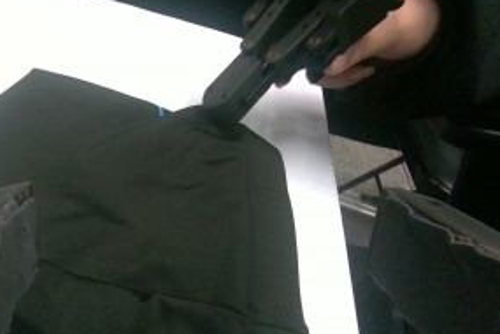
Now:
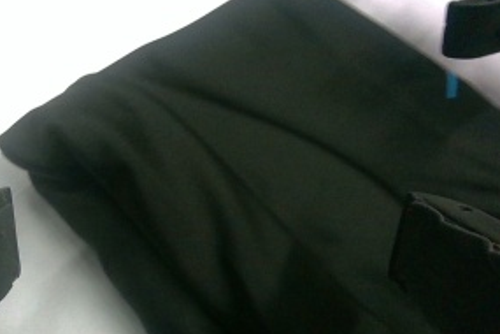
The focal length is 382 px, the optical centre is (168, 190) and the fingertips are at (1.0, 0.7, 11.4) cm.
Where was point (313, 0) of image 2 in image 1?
[66, 84]
